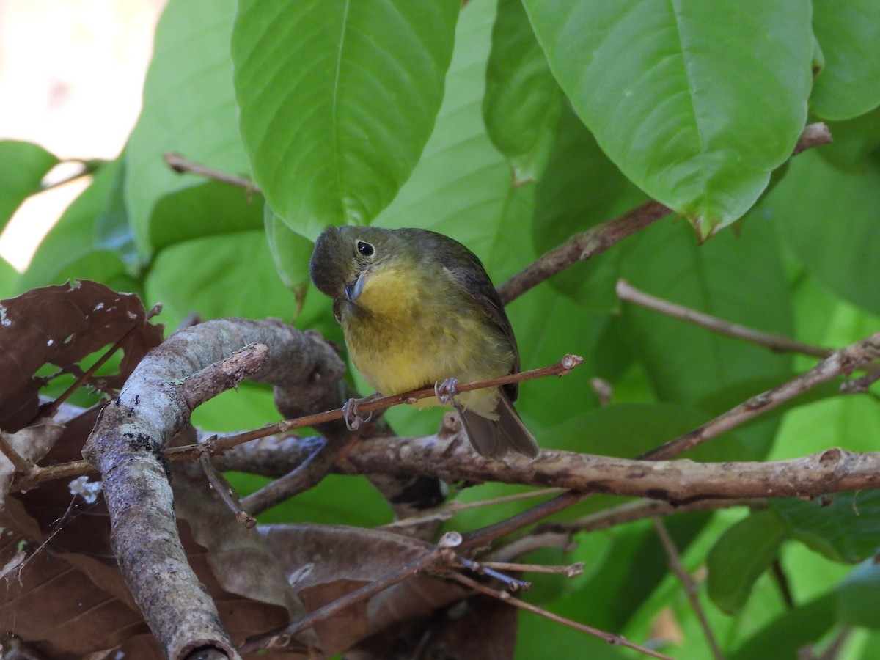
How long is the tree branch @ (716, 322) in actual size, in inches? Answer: 3.4
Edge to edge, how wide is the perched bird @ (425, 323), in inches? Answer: 2.4
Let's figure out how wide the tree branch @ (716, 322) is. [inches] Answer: 0.2
